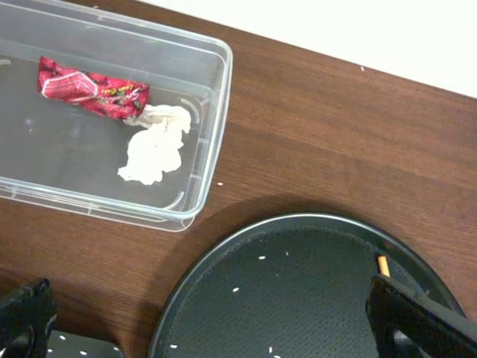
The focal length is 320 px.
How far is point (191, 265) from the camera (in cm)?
34.7
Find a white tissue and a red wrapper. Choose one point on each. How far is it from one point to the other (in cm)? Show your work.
White tissue: at (156, 143), depth ≈ 36.2 cm
Red wrapper: at (114, 97), depth ≈ 38.0 cm
Offset in the image plane ≈ 7.7 cm
Depth offset = 38.0 - 36.2 = 1.8 cm
Straight-line distance = sqrt(offset in the image plane^2 + depth offset^2) = sqrt(7.7^2 + 1.8^2) = 7.9 cm
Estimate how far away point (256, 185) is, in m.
0.400
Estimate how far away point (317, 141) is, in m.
0.429
